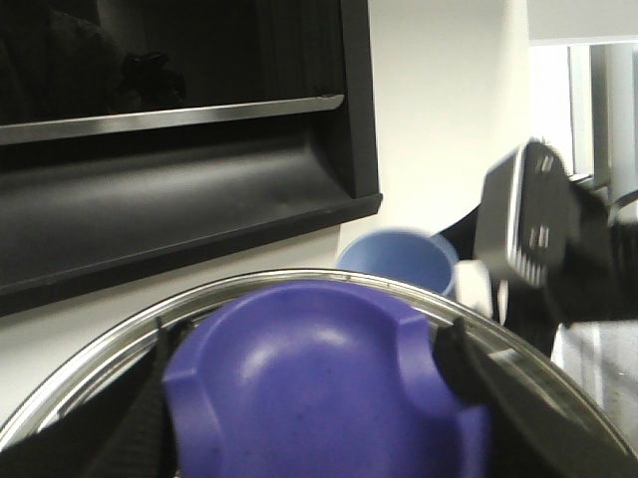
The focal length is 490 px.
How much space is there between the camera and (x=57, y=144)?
1.192 ft

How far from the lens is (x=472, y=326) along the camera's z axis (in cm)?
17.9

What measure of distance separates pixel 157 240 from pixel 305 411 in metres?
0.324

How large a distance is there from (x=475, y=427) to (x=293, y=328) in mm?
44

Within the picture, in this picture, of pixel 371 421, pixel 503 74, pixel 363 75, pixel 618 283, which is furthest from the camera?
pixel 503 74

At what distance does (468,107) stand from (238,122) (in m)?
0.353

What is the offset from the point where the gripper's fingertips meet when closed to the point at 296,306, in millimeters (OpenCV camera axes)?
(-5, -12, 2)

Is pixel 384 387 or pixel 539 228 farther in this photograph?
pixel 539 228

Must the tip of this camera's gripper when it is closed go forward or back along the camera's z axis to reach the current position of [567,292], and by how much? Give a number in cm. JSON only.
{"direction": "forward", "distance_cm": 12.4}

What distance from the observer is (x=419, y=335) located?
0.112m

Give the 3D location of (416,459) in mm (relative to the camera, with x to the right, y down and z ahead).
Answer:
(19, 48, 99)

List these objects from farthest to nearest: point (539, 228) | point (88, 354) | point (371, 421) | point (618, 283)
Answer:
1. point (618, 283)
2. point (539, 228)
3. point (88, 354)
4. point (371, 421)

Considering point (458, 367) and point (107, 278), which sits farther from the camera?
point (107, 278)

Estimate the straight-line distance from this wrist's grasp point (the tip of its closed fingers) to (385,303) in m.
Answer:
0.021

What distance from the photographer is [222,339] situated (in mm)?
105

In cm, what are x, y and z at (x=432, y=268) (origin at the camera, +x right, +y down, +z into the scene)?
(7.9, 3.5, 34.6)

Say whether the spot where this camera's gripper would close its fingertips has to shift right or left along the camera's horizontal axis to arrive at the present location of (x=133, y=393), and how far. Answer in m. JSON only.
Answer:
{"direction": "left", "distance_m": 0.032}

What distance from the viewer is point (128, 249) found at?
0.388m

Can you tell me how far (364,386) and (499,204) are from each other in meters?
0.146

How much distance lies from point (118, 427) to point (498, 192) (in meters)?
0.196

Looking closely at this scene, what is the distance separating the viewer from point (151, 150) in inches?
16.15

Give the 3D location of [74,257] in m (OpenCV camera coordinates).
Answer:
(-0.182, 0.028, 0.367)

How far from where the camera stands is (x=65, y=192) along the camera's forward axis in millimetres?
371

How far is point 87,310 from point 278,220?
17.6 cm

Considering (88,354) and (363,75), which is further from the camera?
(363,75)

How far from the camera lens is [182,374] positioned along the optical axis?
0.094 m

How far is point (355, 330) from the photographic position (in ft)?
0.378
